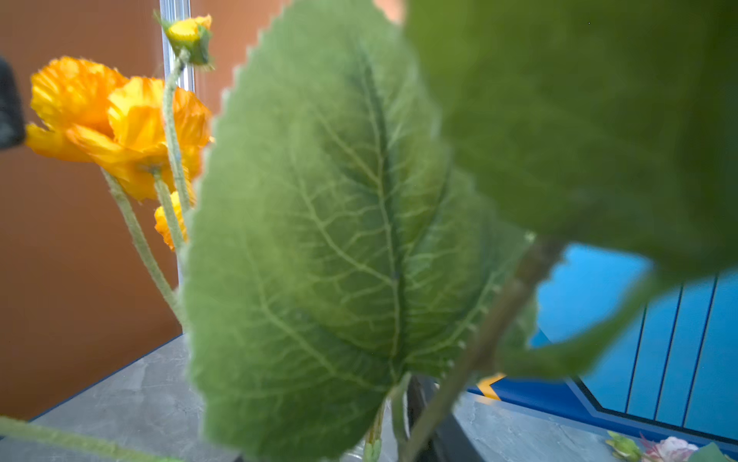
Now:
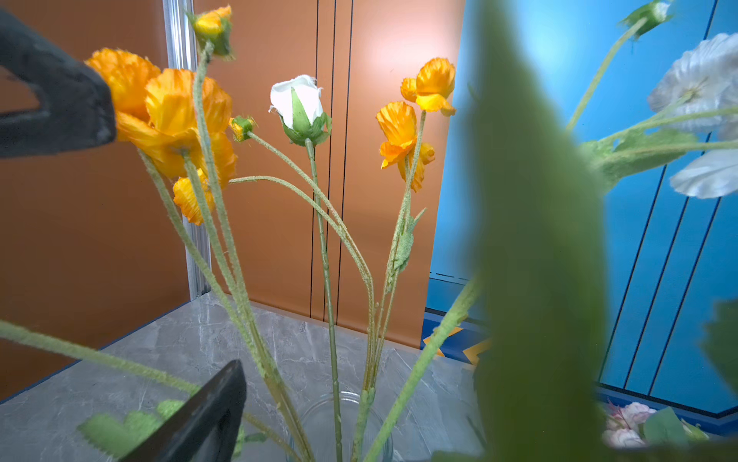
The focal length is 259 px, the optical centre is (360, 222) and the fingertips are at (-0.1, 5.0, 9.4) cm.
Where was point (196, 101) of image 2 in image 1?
[165, 110]
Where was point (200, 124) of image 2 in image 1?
[169, 136]
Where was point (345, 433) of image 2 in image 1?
out of view
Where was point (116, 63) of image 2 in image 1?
[77, 72]
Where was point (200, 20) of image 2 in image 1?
[175, 26]
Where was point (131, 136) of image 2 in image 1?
[90, 152]
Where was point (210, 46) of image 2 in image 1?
[186, 54]
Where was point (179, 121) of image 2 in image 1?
[147, 134]
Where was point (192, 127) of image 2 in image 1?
[163, 141]
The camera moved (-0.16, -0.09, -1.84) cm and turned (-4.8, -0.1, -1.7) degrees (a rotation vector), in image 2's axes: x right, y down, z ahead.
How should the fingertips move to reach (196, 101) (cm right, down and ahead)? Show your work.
Same point in image 1: (165, 110)
Lens distortion: small
Corrected for the turn = (165, 110) rotated by (4.8, 0.1, 1.7) degrees = (161, 77)
Parallax in x = 161 − 196 = -35 px
Pixels from centre = 161 − 360 = -199 px
Depth = (focal length × move right − pixels from centre × move ahead) ÷ parallax = (259 × (-0.16) − (-199) × (-1.84)) ÷ (-35) = (-41.44 − 366.16) ÷ (-35) = -407.6 ÷ (-35) = 11.6 cm
Right of the camera ≈ -7.3 cm
Down from the camera ≈ -5.1 cm
Offset = (right, down, depth) − fingertips = (-7.3, -5.1, 11.6) − (-0.1, 5.0, 9.4) = (-7.2, -10.1, 2.2) cm
Between the fingers? no
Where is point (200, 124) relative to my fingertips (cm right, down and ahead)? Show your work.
Same point in image 1: (169, 136)
Lens distortion: small
Corrected for the turn = (169, 136) rotated by (4.8, 0.1, 1.7) degrees = (166, 105)
Parallax in x = 166 − 200 = -34 px
Pixels from centre = 166 − 360 = -194 px
Depth = (focal length × move right − pixels from centre × move ahead) ÷ parallax = (259 × (-0.16) − (-194) × (-1.84)) ÷ (-34) = (-41.44 − 356.96) ÷ (-34) = -398.4 ÷ (-34) = 11.7 cm
Right of the camera ≈ -7.2 cm
Down from the camera ≈ -4.1 cm
Offset = (right, down, depth) − fingertips = (-7.2, -4.1, 11.7) − (-0.1, 5.0, 9.4) = (-7.1, -9.1, 2.3) cm
Between the fingers? no
